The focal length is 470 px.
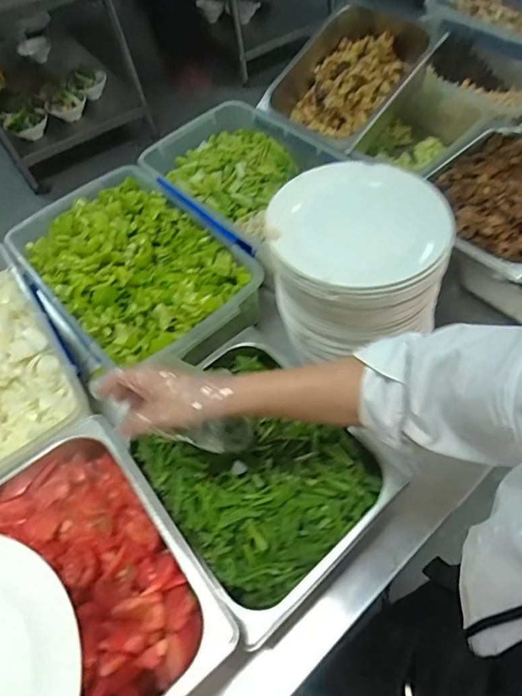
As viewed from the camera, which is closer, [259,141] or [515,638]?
[515,638]

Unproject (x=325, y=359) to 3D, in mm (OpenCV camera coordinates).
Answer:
(93, 15, 659)

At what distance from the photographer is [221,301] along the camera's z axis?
2.364ft

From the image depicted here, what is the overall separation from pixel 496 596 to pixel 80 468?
498mm

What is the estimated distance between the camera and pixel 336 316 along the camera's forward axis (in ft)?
1.884

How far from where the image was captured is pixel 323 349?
0.649 m

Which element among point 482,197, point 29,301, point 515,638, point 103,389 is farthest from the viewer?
point 29,301

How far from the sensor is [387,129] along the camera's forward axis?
0.929m

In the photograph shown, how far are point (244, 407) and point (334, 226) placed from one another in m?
0.271

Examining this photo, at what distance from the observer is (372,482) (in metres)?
0.585

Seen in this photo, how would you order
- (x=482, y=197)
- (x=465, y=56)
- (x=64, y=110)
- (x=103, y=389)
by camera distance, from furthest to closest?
(x=64, y=110)
(x=465, y=56)
(x=482, y=197)
(x=103, y=389)

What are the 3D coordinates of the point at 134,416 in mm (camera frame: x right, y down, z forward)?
(-121, 65, 464)

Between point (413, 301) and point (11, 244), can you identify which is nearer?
point (413, 301)

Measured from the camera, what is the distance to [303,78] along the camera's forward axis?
91.2 centimetres

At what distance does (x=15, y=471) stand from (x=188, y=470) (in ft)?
0.686

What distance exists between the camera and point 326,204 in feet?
1.939

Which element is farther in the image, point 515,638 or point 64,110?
point 64,110

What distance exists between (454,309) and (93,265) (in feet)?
2.028

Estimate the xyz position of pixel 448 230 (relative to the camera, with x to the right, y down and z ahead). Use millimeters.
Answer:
(224, -140, 535)

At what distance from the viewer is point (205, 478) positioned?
58.5cm

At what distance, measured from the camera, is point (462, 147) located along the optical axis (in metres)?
0.742

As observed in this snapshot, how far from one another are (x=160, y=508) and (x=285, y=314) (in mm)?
296

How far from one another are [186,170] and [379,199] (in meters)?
0.462
